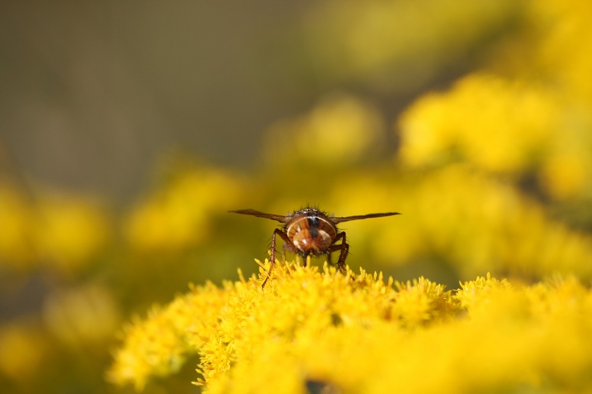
The camera sees the fly at a depth of 5.3 inches.
Lengthwise, the fly comes in at around 0.9 inches.
